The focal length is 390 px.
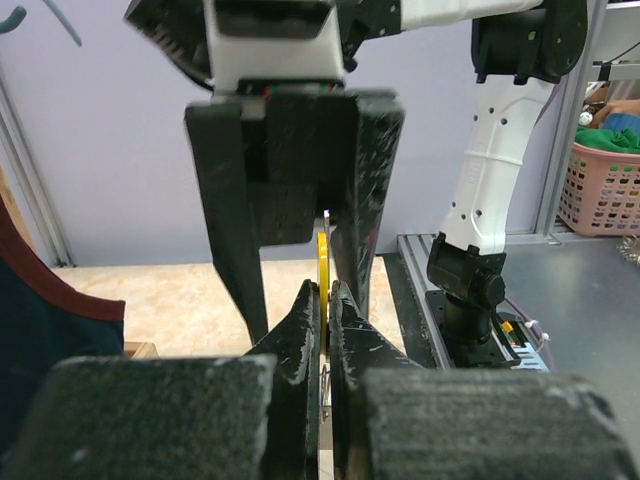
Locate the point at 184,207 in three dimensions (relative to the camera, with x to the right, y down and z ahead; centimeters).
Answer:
(-29.0, -6.8, 80.5)

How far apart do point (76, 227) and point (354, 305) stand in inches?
35.22

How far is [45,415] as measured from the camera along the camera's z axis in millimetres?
31

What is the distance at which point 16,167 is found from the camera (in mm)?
742

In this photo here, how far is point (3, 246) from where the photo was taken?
25.3 cm

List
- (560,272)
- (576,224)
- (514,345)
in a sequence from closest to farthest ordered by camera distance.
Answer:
(514,345) < (560,272) < (576,224)

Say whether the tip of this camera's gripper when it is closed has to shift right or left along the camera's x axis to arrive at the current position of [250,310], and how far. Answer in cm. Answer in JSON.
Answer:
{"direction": "left", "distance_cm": 3.5}

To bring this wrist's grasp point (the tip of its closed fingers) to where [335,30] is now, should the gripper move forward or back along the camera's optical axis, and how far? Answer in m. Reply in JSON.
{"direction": "forward", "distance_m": 0.019}

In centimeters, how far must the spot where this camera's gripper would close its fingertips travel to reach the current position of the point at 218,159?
7.1

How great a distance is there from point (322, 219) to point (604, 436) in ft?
0.66

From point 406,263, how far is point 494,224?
0.984 ft

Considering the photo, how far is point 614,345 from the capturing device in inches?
20.19

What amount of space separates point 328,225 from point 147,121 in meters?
0.64

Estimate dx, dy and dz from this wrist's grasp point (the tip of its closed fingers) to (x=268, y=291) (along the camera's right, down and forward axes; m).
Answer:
(-0.099, 0.069, 0.526)

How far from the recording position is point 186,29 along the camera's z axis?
203 millimetres

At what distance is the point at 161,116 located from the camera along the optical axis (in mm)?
724

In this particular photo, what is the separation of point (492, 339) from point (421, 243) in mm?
302

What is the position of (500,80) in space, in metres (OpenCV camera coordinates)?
(0.179, -0.163, 0.395)

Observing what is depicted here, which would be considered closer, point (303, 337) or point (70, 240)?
point (303, 337)

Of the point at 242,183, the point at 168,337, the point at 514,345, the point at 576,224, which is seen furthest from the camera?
the point at 576,224

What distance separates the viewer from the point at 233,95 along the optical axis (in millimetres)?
172

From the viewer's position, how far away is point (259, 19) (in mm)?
153

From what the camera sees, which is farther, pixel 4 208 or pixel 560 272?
pixel 560 272

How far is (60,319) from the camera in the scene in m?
0.29

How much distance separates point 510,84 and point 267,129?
319 millimetres

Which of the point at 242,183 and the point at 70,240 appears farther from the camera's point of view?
the point at 70,240

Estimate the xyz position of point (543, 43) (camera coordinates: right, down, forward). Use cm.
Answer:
(20.3, -18.3, 35.9)
